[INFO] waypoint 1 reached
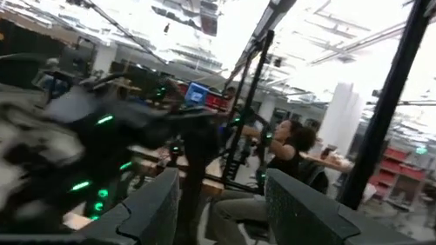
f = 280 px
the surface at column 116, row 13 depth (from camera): 520.5 centimeters
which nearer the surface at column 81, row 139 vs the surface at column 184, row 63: The surface at column 81, row 139
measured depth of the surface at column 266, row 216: 216.1 centimeters
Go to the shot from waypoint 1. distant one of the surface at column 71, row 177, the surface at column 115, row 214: The surface at column 71, row 177
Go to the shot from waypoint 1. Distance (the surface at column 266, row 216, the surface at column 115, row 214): 224.6 centimeters
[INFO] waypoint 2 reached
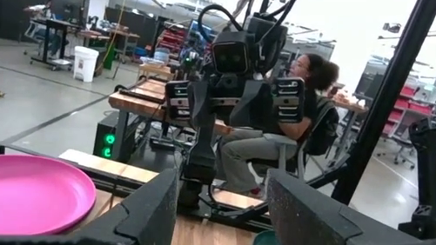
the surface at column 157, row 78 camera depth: 231.5 centimeters
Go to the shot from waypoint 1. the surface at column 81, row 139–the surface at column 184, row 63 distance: 513.3 centimeters
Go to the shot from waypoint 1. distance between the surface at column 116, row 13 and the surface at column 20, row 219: 561.3 centimeters
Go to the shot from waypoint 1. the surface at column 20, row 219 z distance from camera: 29.5 centimeters
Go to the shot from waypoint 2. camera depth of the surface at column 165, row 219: 7.9 centimeters
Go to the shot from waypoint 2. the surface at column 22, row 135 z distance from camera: 267.2 centimeters
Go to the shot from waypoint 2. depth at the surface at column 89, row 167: 76.3 centimeters
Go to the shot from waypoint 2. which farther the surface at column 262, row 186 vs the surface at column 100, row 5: The surface at column 100, row 5
